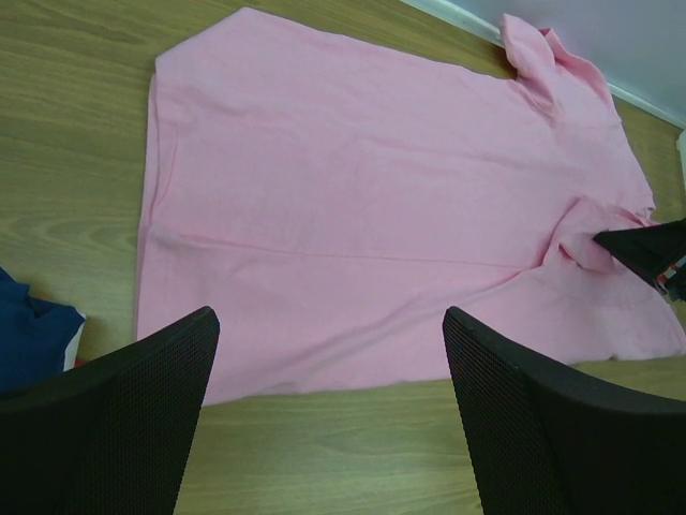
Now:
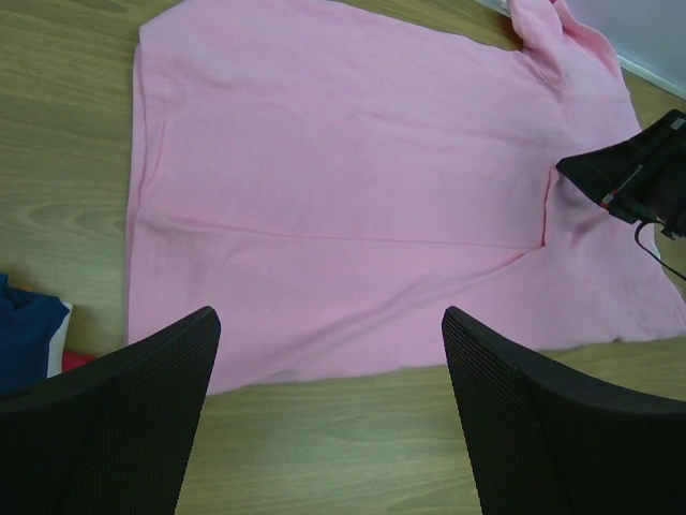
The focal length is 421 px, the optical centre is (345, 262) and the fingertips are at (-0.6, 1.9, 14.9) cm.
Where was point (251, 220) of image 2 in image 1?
[255, 237]
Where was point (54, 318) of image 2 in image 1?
[69, 326]
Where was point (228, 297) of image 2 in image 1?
[231, 310]
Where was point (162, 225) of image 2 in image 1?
[171, 241]
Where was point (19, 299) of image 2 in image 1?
[38, 309]
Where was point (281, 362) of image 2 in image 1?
[281, 374]
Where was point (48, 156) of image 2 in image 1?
[67, 175]
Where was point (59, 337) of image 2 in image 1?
[73, 345]
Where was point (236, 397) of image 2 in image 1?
[238, 407]
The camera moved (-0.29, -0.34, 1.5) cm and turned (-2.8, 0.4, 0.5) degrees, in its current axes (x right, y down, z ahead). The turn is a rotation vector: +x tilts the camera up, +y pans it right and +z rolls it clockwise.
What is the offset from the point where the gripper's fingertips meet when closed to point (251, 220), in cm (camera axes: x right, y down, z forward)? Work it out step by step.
Match in image 1: (255, 237)
Lens distortion: small
Without the rotation = (255, 237) rotated by (2.8, -0.4, -0.5) degrees = (251, 217)
Disparity in y = 217 − 220 = -3 px, too small to triangulate
Depth by eye ≈ 33.1 cm
Right of the camera = (x − centre x) × depth ÷ focal length = (251 − 345) × 33.1 ÷ 421 = -7.4 cm
Down from the camera = (y − centre y) × depth ÷ focal length = (220 − 262) × 33.1 ÷ 421 = -3.3 cm
Offset = (right, down, depth) − fingertips = (-7.4, -3.3, 33.1) − (-0.6, 1.9, 14.9) = (-6.8, -5.2, 18.2) cm
Between the fingers? no
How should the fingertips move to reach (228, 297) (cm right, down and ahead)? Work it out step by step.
Match in image 1: (231, 310)
Lens distortion: small
Without the rotation = (231, 310) rotated by (2.8, -0.4, -0.5) degrees = (229, 290)
Disparity in y = 290 − 297 = -7 px, too small to triangulate
Depth by eye ≈ 31.6 cm
Right of the camera = (x − centre x) × depth ÷ focal length = (228 − 345) × 31.6 ÷ 421 = -8.8 cm
Down from the camera = (y − centre y) × depth ÷ focal length = (297 − 262) × 31.6 ÷ 421 = 2.6 cm
Offset = (right, down, depth) − fingertips = (-8.8, 2.6, 31.6) − (-0.6, 1.9, 14.9) = (-8.2, 0.7, 16.7) cm
Between the fingers? no
